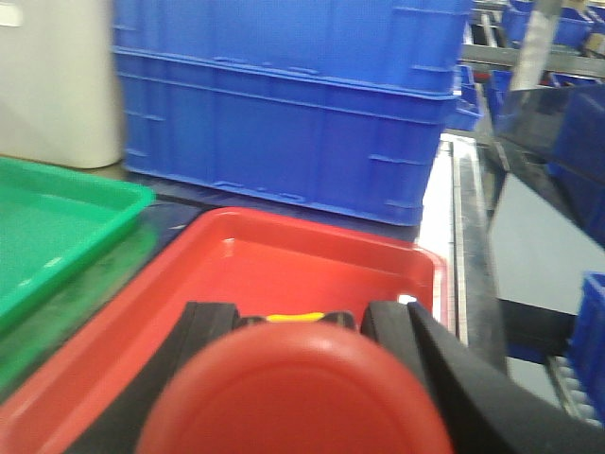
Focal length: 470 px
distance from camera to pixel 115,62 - 58.8 cm.
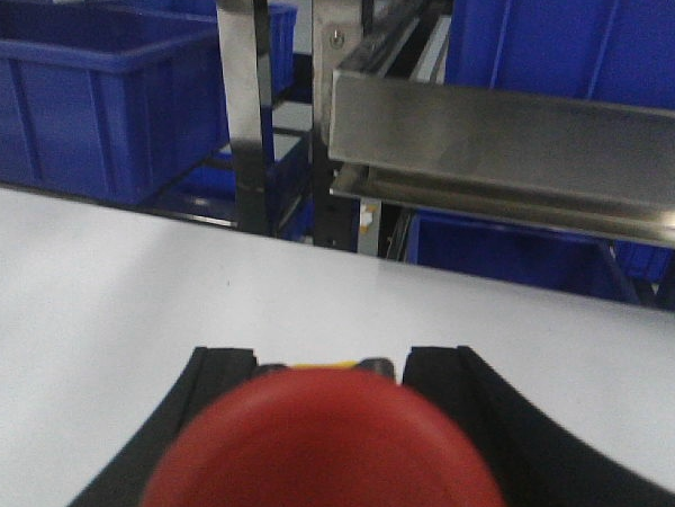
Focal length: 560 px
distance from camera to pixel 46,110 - 62.9 cm.
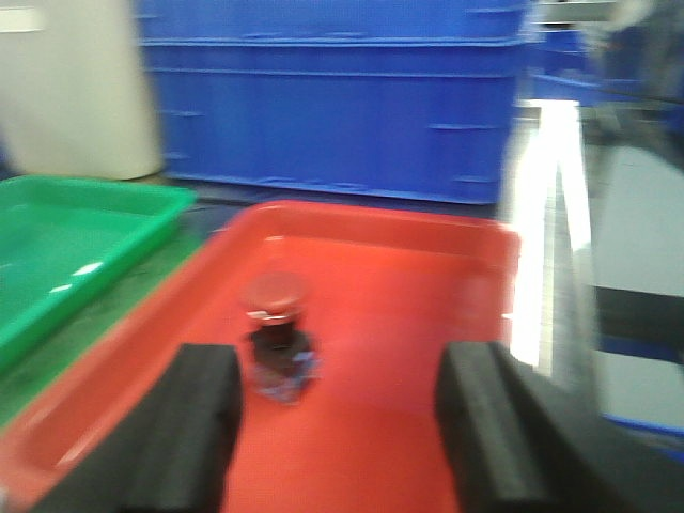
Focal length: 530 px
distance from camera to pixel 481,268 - 45.0 cm.
